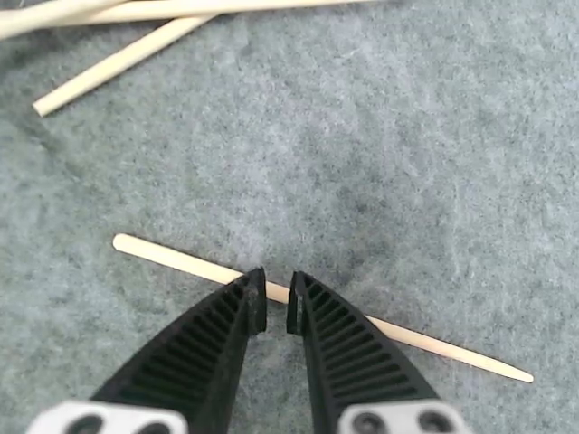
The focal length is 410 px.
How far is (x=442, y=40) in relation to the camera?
0.657ft

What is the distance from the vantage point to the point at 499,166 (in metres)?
0.202

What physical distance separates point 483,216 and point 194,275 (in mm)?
136

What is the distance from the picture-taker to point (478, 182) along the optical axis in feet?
0.642

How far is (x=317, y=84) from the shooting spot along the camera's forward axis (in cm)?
17.0

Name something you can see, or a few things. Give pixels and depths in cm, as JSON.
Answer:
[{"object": "fuzzy grey desk", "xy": [407, 163], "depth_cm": 18.2}, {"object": "loose chopstick", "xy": [173, 258], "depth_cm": 13.6}]

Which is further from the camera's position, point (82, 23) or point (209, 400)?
point (82, 23)

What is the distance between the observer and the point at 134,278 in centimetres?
13.3

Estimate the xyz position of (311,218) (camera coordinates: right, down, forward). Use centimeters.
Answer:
(0.5, 0.0, 16.0)

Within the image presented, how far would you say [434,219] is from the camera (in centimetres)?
18.3

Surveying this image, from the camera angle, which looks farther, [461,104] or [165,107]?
[461,104]

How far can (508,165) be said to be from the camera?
0.205 m

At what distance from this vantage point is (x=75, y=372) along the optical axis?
0.406 feet

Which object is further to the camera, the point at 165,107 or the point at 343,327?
the point at 165,107

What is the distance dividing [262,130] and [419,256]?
8.5 cm

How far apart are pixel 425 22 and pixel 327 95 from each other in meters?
0.070

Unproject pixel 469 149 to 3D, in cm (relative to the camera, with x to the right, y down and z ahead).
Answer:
(8.2, -3.2, 19.6)

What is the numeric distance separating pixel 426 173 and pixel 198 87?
0.343 ft
